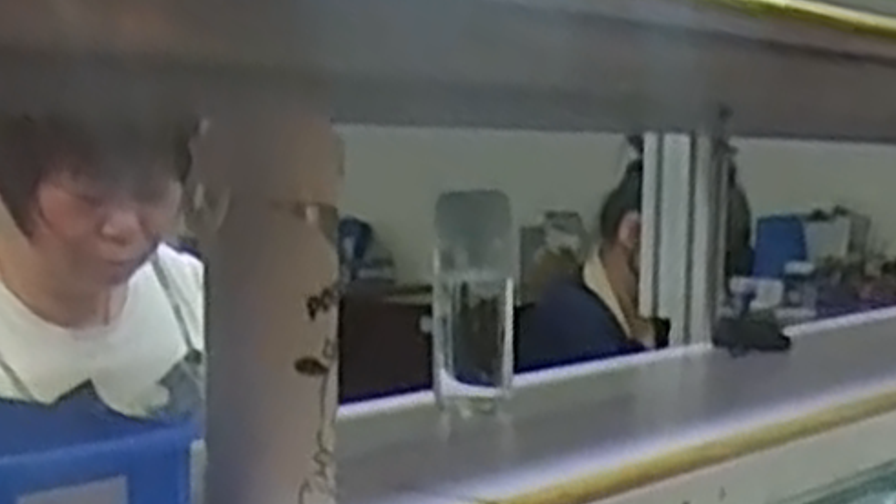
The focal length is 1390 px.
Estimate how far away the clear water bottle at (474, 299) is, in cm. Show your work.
Edges: (477, 188), (477, 408)
True size ≈ 15.9 cm
Size in the image = 408 - 188 = 220 px
Distance = focal length · true size / size in the image = 1390 · 15.9 / 220 = 100.5 cm
